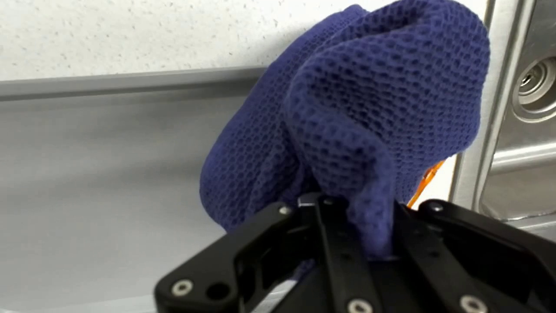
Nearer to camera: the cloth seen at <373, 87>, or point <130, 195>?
The cloth seen at <373, 87>.
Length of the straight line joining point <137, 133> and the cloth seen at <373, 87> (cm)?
23.9 cm.
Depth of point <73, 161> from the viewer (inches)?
11.8 in.
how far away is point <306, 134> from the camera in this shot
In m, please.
0.122 m.
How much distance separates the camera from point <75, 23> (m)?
0.246 m.
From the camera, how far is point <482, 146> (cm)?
35.7 cm.
